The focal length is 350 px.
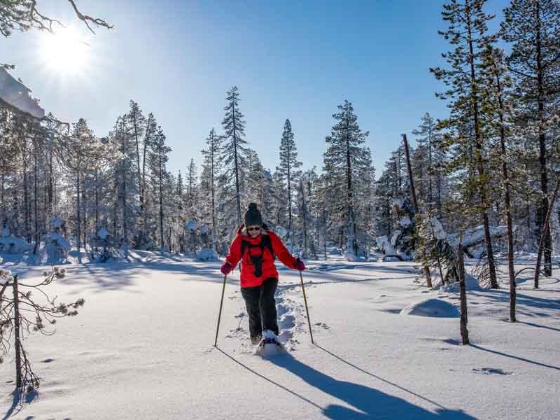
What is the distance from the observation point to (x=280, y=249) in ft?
16.0

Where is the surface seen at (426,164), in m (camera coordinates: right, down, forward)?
(15.93, -4.97, 37.07)

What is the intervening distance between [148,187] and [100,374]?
4154cm

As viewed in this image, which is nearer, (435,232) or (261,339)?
(261,339)

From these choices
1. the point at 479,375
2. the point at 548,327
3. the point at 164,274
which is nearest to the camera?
the point at 479,375

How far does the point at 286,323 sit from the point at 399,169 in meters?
42.5

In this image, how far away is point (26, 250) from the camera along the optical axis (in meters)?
34.9

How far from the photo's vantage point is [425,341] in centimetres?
429

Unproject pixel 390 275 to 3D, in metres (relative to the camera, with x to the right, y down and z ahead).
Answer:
(5.23, 3.09, 16.15)

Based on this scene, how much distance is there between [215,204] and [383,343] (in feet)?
112

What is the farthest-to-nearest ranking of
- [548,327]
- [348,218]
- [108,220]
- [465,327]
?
[108,220] → [348,218] → [548,327] → [465,327]

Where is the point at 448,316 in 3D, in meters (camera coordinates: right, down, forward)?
(2.99, 1.90, 6.06)

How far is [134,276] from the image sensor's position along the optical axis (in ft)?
57.7

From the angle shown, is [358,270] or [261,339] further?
[358,270]

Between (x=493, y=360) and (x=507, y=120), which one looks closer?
(x=493, y=360)

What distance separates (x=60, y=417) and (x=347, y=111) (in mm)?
33590

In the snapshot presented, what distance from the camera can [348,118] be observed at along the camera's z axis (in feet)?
109

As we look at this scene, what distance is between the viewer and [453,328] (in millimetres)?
4898

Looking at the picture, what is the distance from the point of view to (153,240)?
159 feet

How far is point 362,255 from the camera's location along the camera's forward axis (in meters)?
38.2

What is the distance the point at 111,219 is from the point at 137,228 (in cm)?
376

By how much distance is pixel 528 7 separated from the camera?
44.5 ft

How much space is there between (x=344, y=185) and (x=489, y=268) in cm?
2254
